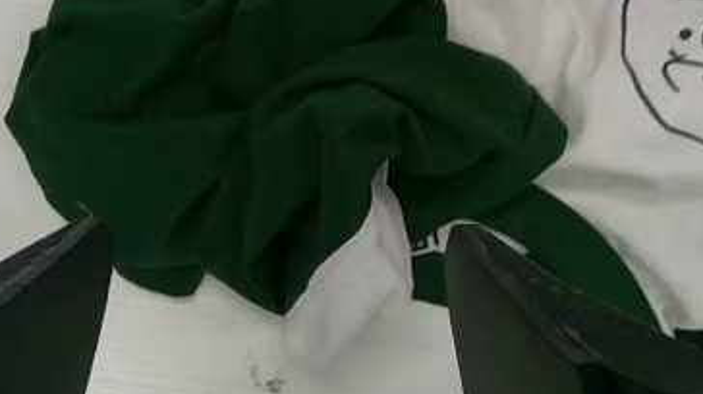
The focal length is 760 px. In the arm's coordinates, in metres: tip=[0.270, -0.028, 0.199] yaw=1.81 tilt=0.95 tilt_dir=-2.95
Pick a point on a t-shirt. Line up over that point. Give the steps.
T-shirt: at (599, 91)
Where the gripper would land: (263, 223)
Gap right in the image ~ 0.130 m
Gap up in the image ~ 0.051 m
Image right, in the arm's axes = (cos(yaw), sin(yaw)) = (cos(1.81), sin(1.81)) = (-0.237, 0.972)
Image up, in the arm's axes = (-sin(yaw), cos(yaw)) = (-0.972, -0.237)
Move = gap right * image right + gap up * image up = 0.130 * (-0.237, 0.972) + 0.051 * (-0.972, -0.237) = (-0.080, 0.114) m
New position = tip + move = (0.270, -0.028) + (-0.080, 0.114) = (0.190, 0.086) m
Length of the move = sqrt((-0.080)**2 + 0.114**2) = 0.139 m
Lined up to begin with (within 0.02 m)? 0.139 >= 0.02, so no
